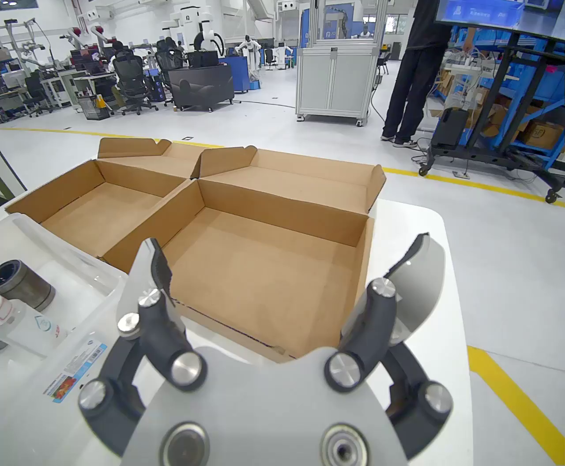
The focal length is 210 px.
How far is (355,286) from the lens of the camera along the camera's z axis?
0.819 ft

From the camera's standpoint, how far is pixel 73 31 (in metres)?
2.851

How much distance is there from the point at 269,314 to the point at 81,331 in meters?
0.192

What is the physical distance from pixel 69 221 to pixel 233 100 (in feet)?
13.981

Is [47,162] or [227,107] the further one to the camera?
[227,107]

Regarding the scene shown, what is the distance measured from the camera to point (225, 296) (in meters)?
0.296

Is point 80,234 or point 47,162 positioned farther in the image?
point 47,162

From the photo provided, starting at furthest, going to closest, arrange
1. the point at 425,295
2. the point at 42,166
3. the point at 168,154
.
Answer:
1. the point at 42,166
2. the point at 168,154
3. the point at 425,295

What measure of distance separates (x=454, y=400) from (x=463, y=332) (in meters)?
0.083

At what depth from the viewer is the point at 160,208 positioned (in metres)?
0.345

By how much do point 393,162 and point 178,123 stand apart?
2877mm

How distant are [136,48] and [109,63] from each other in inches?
24.02

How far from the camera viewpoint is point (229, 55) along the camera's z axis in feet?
12.024

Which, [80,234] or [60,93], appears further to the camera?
[60,93]

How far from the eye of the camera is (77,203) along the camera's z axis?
480mm

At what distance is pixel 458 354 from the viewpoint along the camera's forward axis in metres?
0.222

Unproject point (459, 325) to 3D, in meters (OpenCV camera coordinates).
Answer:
(0.234, 0.129, 0.246)

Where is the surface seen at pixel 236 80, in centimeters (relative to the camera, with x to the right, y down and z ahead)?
(-74.8, -279.4, 401.9)

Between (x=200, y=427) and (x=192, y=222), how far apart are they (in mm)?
397

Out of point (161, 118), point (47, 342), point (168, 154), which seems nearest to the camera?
point (47, 342)

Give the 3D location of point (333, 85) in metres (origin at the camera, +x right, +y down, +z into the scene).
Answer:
(0.751, -1.755, 2.585)

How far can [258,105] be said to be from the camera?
3667 mm

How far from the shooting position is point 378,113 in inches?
117.79
